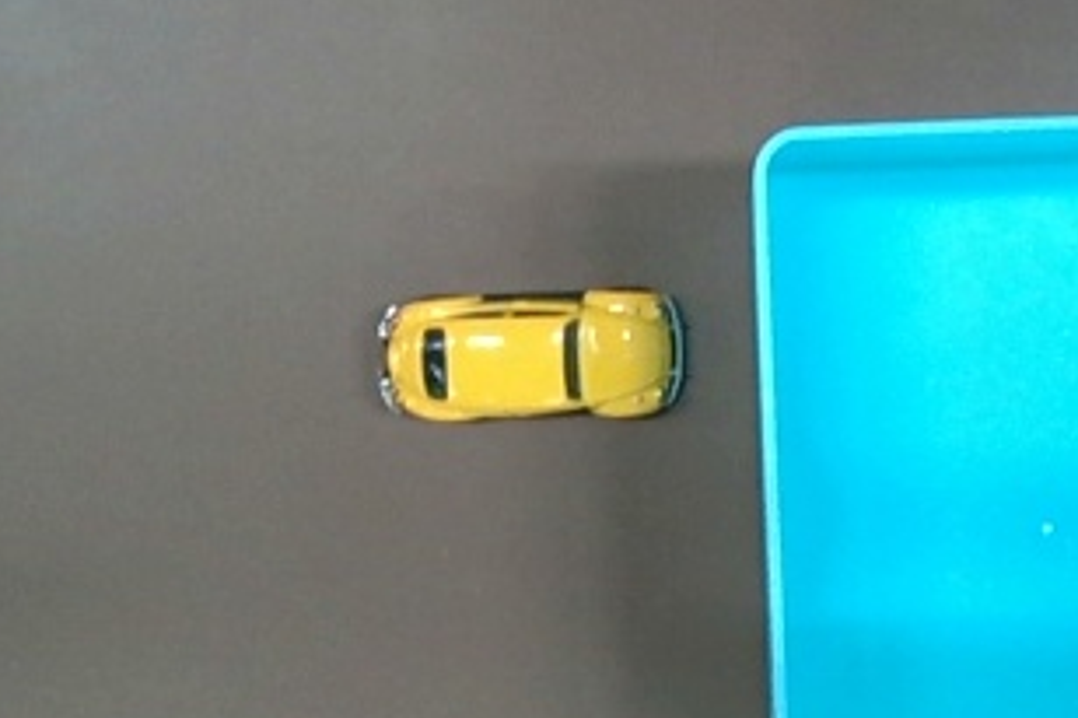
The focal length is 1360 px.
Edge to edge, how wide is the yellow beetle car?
0.043 m
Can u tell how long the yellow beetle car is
Best guess, 0.109 m.
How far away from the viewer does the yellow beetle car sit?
I'd estimate 0.485 m.
